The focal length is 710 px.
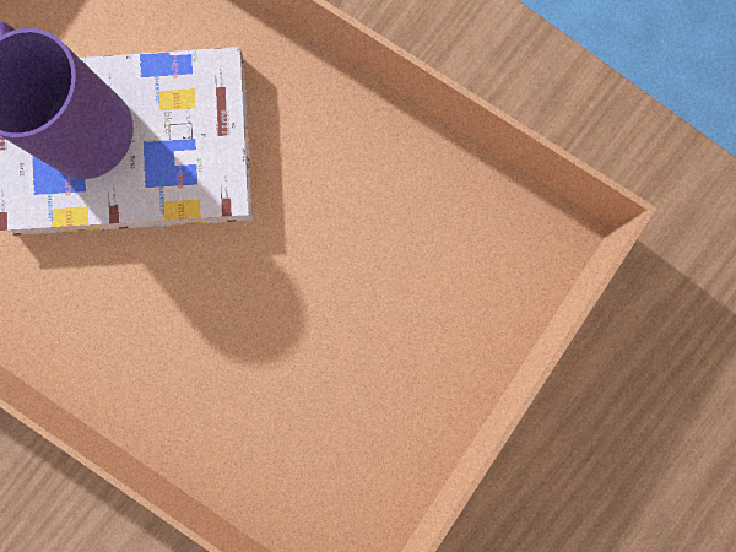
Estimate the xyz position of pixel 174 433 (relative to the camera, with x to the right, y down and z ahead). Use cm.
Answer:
(-16.5, 13.5, 59.5)

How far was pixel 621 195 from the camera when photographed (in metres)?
0.558

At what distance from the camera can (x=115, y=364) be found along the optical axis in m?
0.600

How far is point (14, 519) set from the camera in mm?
586

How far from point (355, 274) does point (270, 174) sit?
114 millimetres

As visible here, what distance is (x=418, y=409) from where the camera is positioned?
605 millimetres

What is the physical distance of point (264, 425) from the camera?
1.965 ft

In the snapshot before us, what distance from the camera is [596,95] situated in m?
0.640

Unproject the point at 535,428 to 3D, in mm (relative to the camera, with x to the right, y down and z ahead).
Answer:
(141, 130, 609)

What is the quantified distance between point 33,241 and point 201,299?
0.158 metres

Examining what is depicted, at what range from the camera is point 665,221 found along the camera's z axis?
0.631 meters

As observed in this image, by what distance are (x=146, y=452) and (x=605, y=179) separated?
432 mm

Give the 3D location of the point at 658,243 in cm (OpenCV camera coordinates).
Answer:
(24.7, -2.7, 62.9)

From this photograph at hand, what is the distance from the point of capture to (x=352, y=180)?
24.52 inches

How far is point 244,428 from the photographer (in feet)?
1.962

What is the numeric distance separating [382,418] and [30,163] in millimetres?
368

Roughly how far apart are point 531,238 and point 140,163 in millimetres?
338
